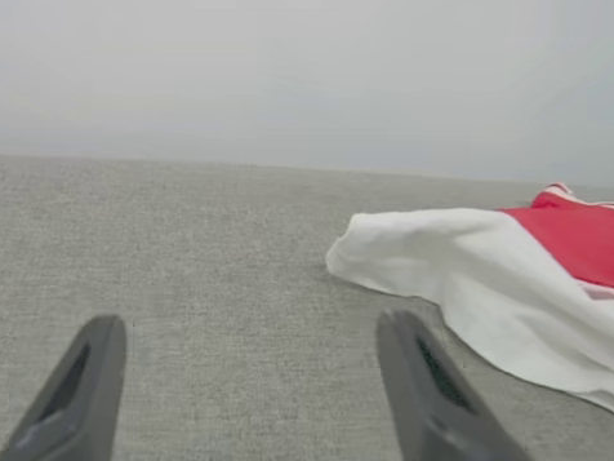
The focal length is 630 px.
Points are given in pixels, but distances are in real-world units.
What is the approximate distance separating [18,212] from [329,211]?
14.8 cm

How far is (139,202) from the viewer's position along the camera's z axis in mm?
302

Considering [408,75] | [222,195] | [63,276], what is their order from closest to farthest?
[63,276] → [222,195] → [408,75]

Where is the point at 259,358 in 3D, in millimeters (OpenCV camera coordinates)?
(-17, 44, 221)

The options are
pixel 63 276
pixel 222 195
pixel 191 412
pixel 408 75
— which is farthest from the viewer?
pixel 408 75

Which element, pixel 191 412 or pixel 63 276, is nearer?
pixel 191 412

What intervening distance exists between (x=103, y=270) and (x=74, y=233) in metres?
0.033

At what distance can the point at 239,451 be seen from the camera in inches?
7.36

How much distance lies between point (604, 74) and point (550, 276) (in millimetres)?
368

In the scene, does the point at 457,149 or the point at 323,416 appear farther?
the point at 457,149

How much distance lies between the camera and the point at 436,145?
0.529 metres

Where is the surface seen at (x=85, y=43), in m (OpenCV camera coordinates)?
(-0.154, -0.130, 0.429)

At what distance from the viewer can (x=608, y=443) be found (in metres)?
0.210

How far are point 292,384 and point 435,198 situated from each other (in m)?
0.171

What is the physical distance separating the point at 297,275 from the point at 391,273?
38 mm

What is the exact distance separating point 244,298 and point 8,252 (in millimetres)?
103

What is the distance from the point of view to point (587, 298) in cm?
22.0

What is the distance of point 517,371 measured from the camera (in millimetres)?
230

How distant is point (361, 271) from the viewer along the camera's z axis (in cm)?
25.9

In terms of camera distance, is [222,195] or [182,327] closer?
[182,327]

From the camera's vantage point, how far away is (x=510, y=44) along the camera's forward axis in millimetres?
496

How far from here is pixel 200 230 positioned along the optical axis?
287 mm

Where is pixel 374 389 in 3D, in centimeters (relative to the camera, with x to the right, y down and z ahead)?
(2.2, 5.3, 21.5)
